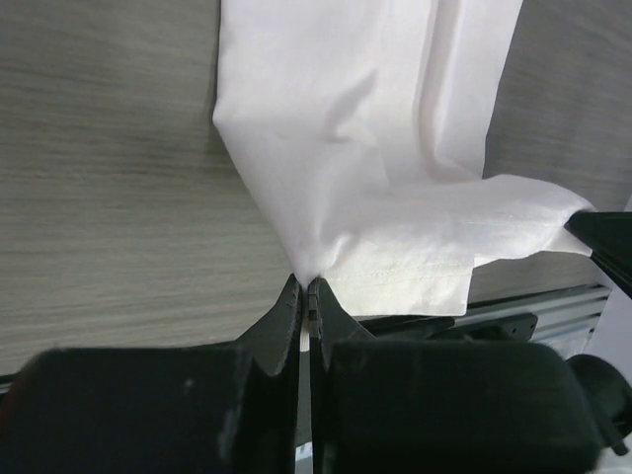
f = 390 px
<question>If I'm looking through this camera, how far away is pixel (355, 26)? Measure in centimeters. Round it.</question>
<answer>24 cm</answer>
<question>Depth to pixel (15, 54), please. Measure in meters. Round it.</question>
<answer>0.17 m</answer>
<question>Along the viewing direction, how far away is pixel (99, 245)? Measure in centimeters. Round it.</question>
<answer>22 cm</answer>
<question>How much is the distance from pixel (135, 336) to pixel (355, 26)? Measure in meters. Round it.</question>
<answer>0.24 m</answer>
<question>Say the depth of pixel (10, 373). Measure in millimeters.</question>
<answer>217 mm</answer>
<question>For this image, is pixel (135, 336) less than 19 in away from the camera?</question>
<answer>yes</answer>
